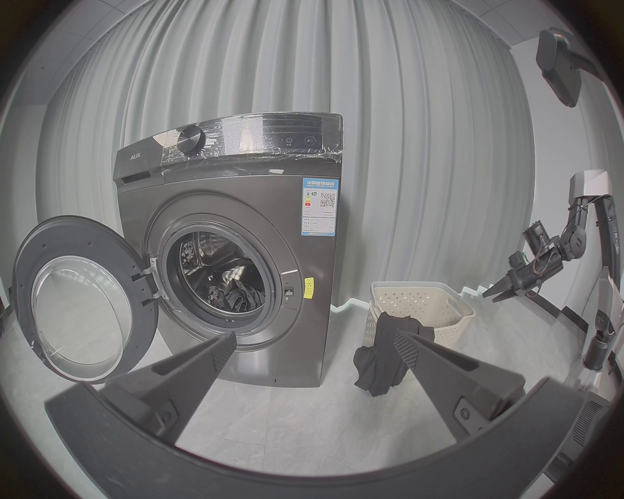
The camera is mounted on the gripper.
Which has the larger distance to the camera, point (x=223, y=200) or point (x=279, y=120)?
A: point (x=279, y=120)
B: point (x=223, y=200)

B

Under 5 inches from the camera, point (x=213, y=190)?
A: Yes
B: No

B

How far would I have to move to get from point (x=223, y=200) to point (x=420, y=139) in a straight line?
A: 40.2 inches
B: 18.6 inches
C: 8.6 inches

A

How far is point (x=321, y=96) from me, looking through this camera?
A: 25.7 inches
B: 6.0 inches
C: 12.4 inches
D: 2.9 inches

A

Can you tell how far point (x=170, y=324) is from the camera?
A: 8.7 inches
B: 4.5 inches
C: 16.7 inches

C

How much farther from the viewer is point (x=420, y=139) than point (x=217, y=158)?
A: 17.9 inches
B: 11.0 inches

A

